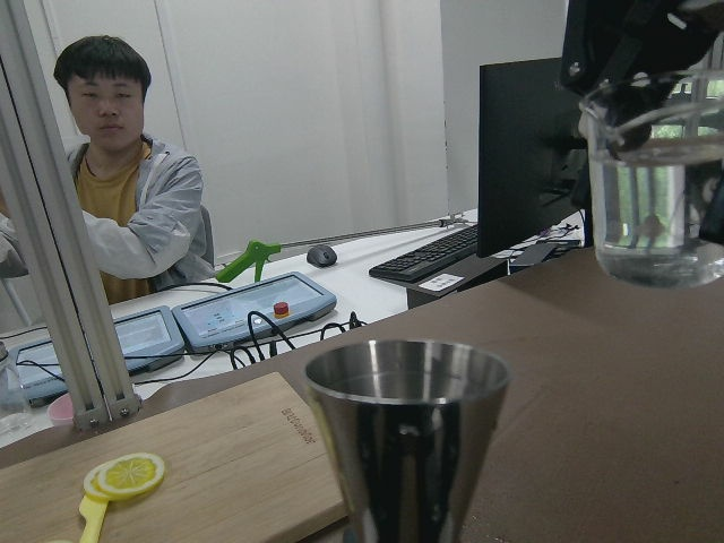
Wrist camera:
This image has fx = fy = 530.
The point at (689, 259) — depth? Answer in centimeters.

It's 17.0 cm away.

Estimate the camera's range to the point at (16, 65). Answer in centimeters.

Depth: 47.8 cm.

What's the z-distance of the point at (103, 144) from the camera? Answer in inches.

It's about 51.6 in away.

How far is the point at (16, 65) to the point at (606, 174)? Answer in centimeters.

Estimated: 52.4 cm.

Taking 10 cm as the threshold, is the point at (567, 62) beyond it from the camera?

Yes

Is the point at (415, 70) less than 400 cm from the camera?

Yes

